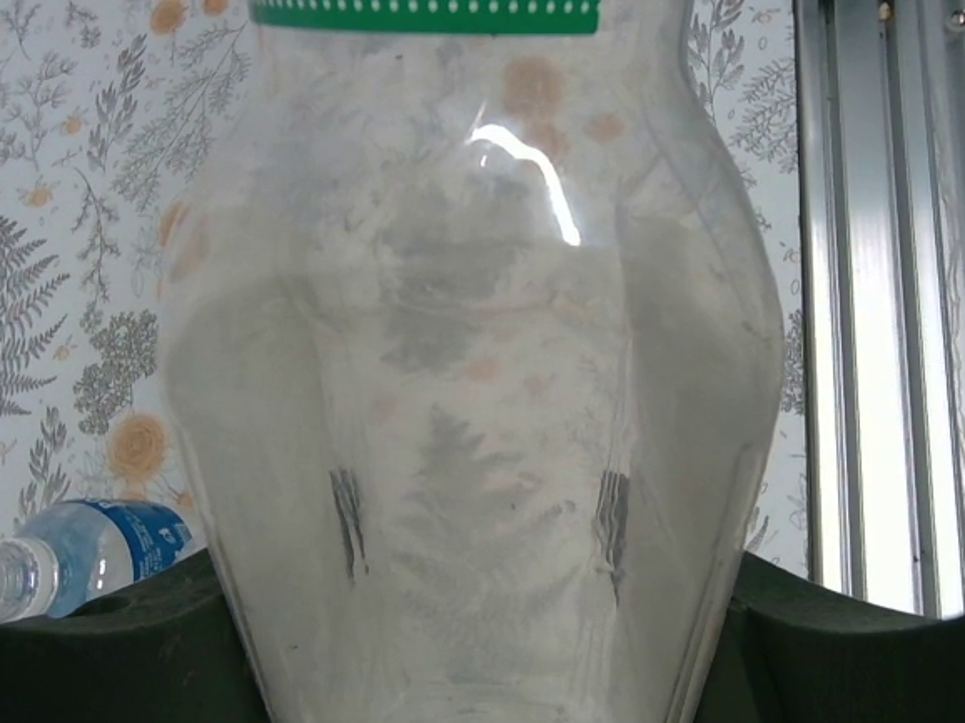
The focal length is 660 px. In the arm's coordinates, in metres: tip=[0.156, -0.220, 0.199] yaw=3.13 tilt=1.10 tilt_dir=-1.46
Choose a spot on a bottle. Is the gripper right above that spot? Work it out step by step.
Bottle: at (75, 551)
Where the gripper would land: (571, 517)
Gap right in the picture ≈ -0.174 m
Gap up in the picture ≈ -0.016 m
Picture right, in the arm's axes = (cos(yaw), sin(yaw)) = (cos(3.13), sin(3.13)) = (-1.000, 0.012)
Picture up, in the arm's axes = (-sin(yaw), cos(yaw)) = (-0.012, -1.000)
Move = gap right * picture right + gap up * picture up = -0.174 * (-1.000, 0.012) + (-0.016) * (-0.012, -1.000) = (0.174, 0.014) m
Target = tip + move = (0.156, -0.220) + (0.174, 0.014) = (0.330, -0.206) m
Length of the move = sqrt(0.174^2 + 0.014^2) = 0.175 m
Lined up (within 0.02 m)? 0.175 >= 0.02, so no
